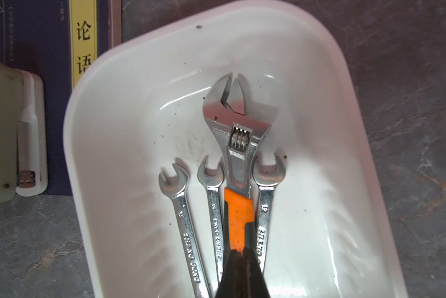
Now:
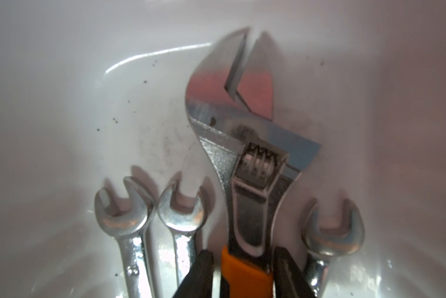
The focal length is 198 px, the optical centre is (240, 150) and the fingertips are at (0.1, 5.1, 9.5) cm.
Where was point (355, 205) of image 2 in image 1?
[287, 156]
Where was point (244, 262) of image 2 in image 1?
[236, 192]
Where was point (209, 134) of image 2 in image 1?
[215, 125]
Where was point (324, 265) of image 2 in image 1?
[272, 194]
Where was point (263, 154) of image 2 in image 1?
[242, 133]
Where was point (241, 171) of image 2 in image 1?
[232, 143]
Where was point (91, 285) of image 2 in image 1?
[157, 228]
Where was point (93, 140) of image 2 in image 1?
[152, 148]
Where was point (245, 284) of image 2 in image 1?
[236, 202]
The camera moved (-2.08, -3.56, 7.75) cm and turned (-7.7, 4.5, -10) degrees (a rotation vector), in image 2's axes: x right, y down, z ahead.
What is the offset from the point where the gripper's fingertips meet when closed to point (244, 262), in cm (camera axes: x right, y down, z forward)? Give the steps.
Match in image 1: (236, 192)
Lens distortion: small
With the camera's turn undone = (236, 192) rotated by (7.7, -4.5, 10) degrees = (216, 162)
Shift in y = 162 - 262 = -100 px
Pixels from centre = 162 - 150 = 12 px
Depth = (focal length · move down - pixels from centre · move ahead) / shift = (198 · (-3.56) - 12 · 7.75) / (-100) = (-704.88 - 93) / (-100) = -797.88 / (-100) = 8.0 cm
Right of the camera ≈ 0.1 cm
Down from the camera ≈ 4.2 cm
From the fingertips = (right, down, depth) - fingertips = (0.1, 4.2, 8.0) - (0.1, 5.1, 9.5) = (0.0, -0.9, -1.5) cm
Would closing now pinch that exact spot? maybe
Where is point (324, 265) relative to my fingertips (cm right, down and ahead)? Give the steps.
Match in image 1: (272, 194)
Lens distortion: small
With the camera's turn undone = (272, 194) rotated by (7.7, -4.5, 10) degrees = (250, 170)
Shift in y = 170 - 265 = -95 px
Pixels from centre = 170 - 150 = 20 px
Depth = (focal length · move down - pixels from centre · move ahead) / shift = (198 · (-3.56) - 20 · 7.75) / (-95) = (-704.88 - 155) / (-95) = -859.88 / (-95) = 9.1 cm
Right of the camera ≈ 3.8 cm
Down from the camera ≈ 4.9 cm
From the fingertips = (right, down, depth) - fingertips = (3.8, 4.9, 9.1) - (0.1, 5.1, 9.5) = (3.7, -0.2, -0.4) cm
Would closing now pinch that exact spot? maybe
